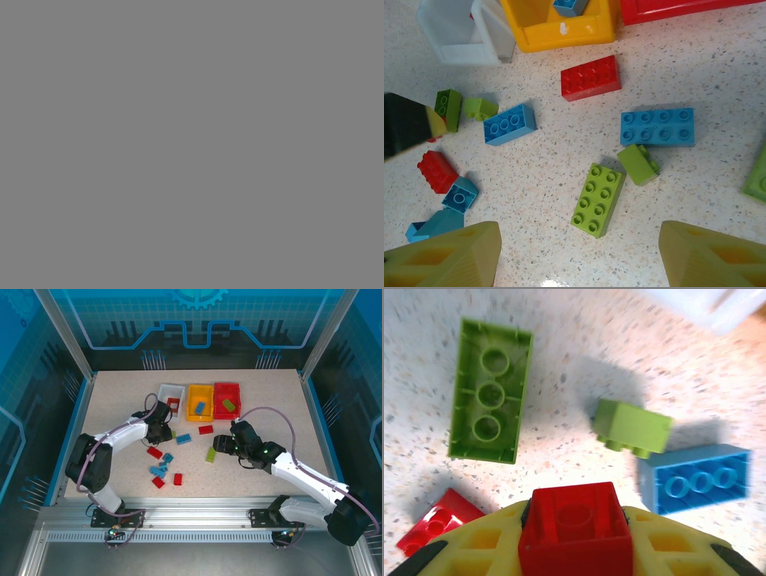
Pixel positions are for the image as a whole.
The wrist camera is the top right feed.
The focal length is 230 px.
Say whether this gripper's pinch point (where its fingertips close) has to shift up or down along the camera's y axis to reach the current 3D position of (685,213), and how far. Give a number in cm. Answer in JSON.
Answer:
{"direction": "down", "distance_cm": 2.5}

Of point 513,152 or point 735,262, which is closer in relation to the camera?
point 735,262

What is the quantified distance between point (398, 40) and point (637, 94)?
0.526m

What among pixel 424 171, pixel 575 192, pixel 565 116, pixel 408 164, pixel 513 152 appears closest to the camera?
pixel 575 192

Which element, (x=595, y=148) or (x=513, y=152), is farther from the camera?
(x=513, y=152)

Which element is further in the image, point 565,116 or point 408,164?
point 408,164

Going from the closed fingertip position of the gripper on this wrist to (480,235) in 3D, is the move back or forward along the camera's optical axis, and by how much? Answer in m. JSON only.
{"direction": "back", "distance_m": 0.017}

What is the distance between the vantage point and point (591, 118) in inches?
10.24

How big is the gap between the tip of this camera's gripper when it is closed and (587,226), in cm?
12.8

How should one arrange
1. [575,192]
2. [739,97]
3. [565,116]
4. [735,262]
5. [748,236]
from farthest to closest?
[565,116] > [575,192] > [739,97] > [748,236] > [735,262]

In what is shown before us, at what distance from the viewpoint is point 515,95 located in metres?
0.315

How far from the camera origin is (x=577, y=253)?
0.237 m

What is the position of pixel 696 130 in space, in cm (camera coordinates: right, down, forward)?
(11.0, -1.4, 21.2)

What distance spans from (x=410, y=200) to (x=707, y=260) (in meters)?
0.429

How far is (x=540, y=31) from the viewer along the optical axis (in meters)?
0.262

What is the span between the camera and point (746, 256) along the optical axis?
66mm

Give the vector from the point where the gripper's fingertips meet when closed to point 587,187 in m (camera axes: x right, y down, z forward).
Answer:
(0.010, 0.006, 0.132)

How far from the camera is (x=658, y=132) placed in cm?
20.4

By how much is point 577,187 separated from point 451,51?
0.858 ft

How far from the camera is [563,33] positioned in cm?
25.4

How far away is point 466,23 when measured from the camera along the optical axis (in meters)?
0.367

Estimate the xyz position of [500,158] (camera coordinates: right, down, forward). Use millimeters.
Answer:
(-98, 17, 304)

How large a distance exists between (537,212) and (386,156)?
156 millimetres

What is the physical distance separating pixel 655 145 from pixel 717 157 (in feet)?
0.170

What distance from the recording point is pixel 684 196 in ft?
0.677

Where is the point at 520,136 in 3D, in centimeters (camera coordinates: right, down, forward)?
(-7.0, -1.2, 29.0)

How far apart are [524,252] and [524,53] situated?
0.834 ft
